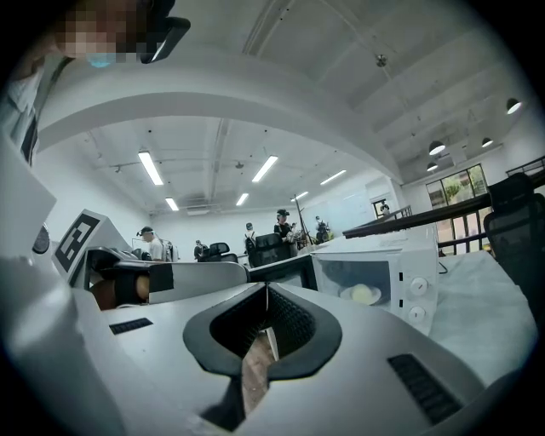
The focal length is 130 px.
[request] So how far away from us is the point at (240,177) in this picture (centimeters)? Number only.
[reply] 447.7
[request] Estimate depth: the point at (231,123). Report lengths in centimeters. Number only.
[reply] 213.7
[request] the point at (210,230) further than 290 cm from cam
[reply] yep
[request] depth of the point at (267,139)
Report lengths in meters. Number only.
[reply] 3.026
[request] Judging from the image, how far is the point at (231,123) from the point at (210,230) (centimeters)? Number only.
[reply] 420.4
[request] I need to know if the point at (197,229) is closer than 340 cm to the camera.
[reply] nope
